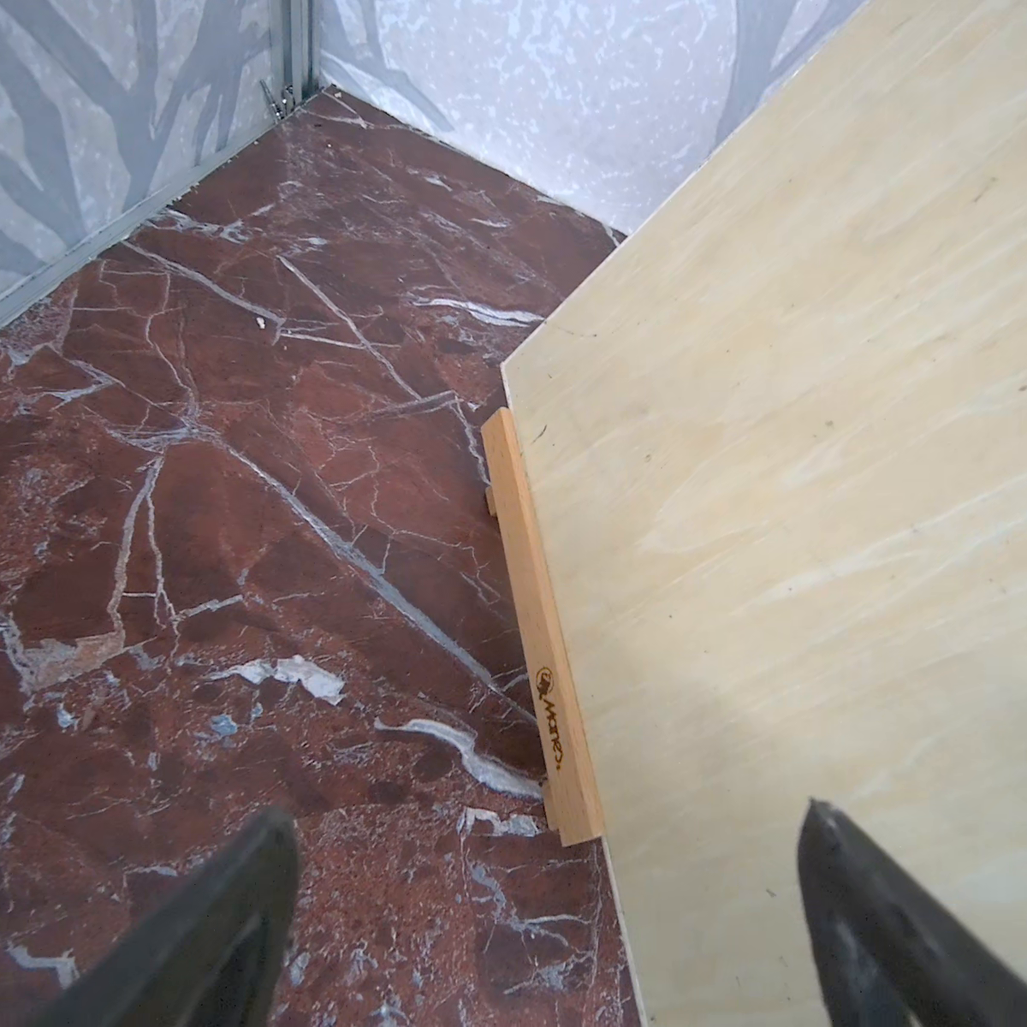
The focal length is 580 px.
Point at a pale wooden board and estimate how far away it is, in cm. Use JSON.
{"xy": [572, 789], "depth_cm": 22.5}
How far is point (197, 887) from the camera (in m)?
0.076
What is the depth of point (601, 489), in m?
0.252
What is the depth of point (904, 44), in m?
0.198
